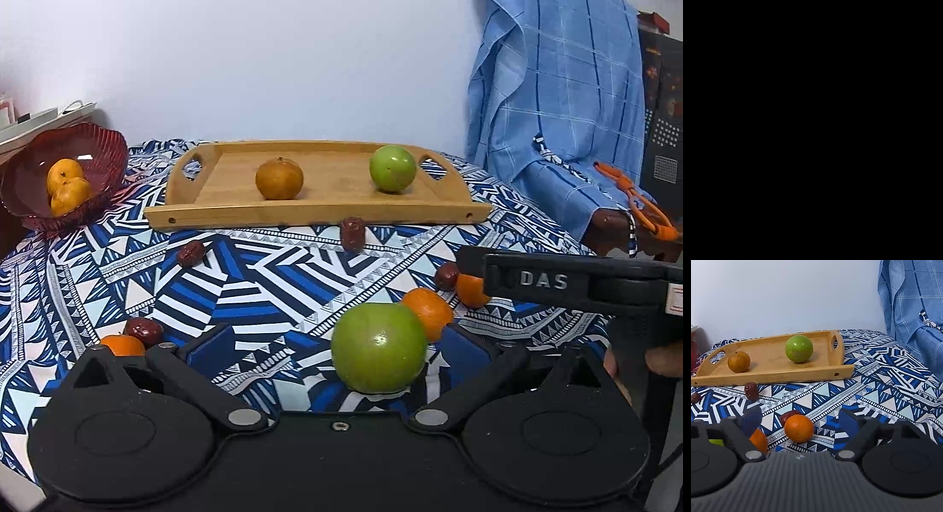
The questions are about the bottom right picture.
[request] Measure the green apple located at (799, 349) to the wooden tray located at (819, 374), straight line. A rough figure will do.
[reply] 7 cm.
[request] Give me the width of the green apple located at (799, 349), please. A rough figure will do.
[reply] 6 cm.
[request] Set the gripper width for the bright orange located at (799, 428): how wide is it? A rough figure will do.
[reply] 4 cm.
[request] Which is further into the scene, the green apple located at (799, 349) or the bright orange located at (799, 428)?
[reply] The green apple.
